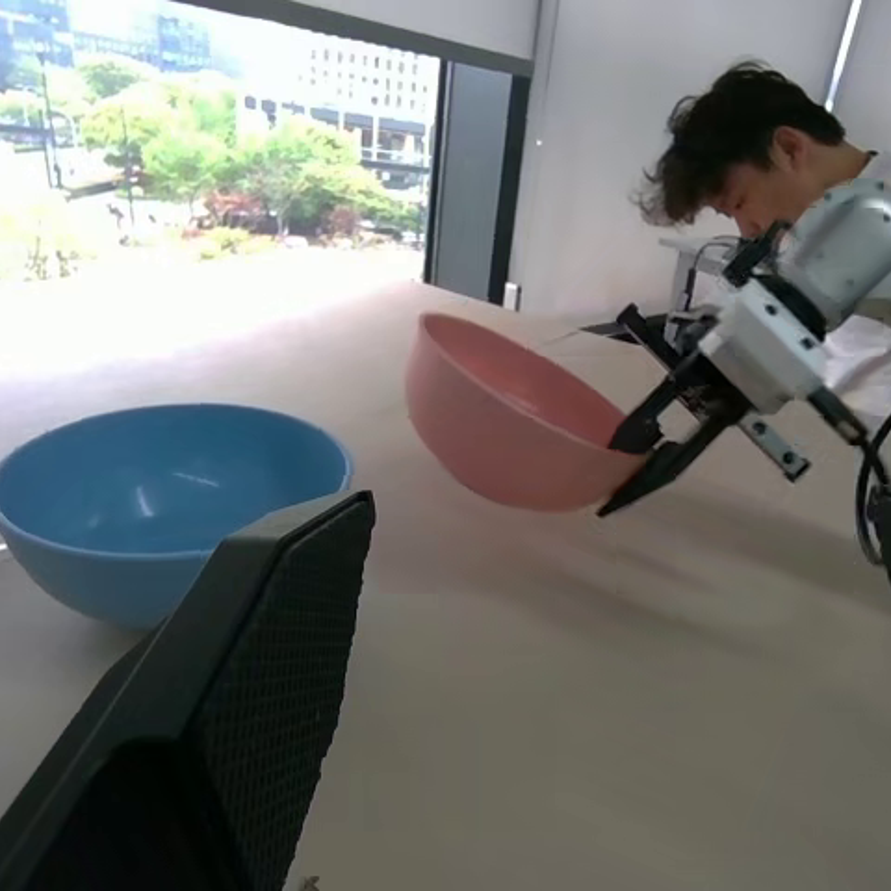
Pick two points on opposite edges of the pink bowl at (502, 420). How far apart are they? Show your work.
Physical size: about 11.9 cm
Edges: (409, 372), (621, 483)
Apparent size = sqrt((621 - 409)^2 + (483 - 372)^2) = 239 px
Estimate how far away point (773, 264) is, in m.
0.34
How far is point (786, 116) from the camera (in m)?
0.90
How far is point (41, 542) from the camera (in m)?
0.25
